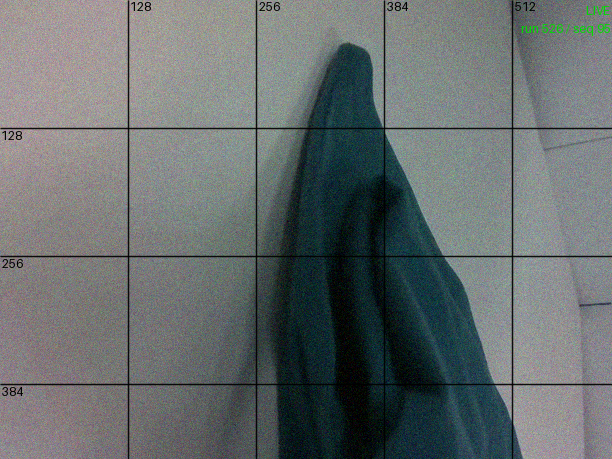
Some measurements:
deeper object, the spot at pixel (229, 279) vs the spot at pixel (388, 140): the spot at pixel (388, 140)
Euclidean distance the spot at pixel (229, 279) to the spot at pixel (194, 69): 6.7 centimeters
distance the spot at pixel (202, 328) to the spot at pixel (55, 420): 5.2 centimeters
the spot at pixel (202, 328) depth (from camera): 17.1 centimeters
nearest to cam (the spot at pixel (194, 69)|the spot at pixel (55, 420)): the spot at pixel (55, 420)
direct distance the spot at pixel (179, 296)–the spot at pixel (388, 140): 17.7 centimeters
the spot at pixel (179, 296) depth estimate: 16.4 centimeters
